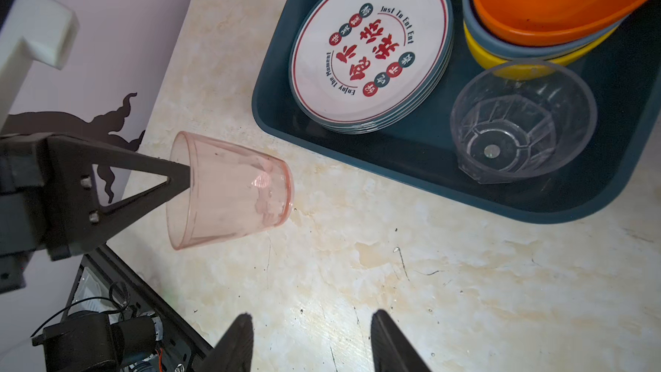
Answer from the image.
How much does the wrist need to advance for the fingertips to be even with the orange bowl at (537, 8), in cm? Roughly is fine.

18 cm

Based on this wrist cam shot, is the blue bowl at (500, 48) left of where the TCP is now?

no

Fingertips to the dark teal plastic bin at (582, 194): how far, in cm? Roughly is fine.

23 cm

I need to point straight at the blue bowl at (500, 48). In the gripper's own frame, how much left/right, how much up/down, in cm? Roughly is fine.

right by 16 cm, up by 9 cm

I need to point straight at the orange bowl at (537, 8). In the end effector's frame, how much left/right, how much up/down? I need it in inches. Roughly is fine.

right by 8 in, up by 5 in

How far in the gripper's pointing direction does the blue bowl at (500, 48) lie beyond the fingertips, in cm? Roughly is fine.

16 cm

